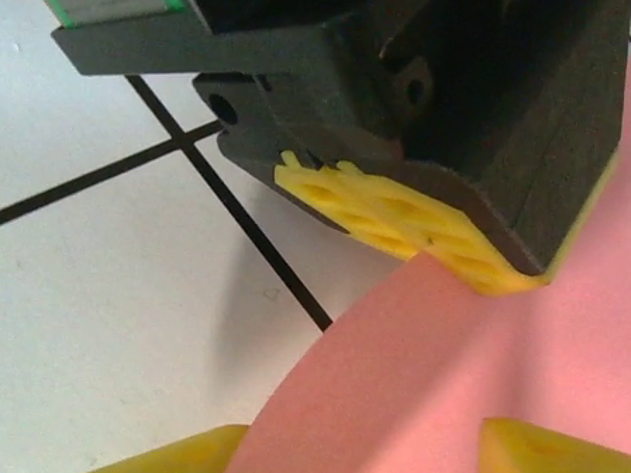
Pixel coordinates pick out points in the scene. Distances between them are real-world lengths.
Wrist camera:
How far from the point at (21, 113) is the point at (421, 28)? 11.5 centimeters
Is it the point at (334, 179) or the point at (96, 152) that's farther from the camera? The point at (96, 152)
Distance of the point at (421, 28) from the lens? 6.5 centimeters
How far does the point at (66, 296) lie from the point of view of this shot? 12.4 centimeters
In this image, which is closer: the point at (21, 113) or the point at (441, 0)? The point at (441, 0)
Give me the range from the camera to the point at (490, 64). 7.3 centimeters
